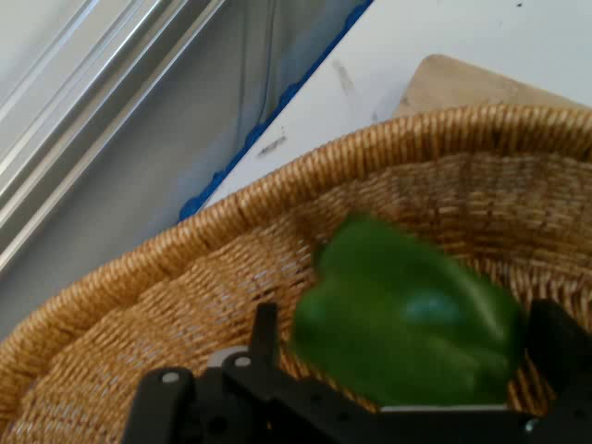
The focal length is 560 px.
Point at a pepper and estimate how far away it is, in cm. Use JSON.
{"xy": [407, 325], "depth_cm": 19.3}
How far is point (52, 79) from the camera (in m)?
0.40
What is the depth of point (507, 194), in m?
0.22
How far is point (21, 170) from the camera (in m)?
0.38
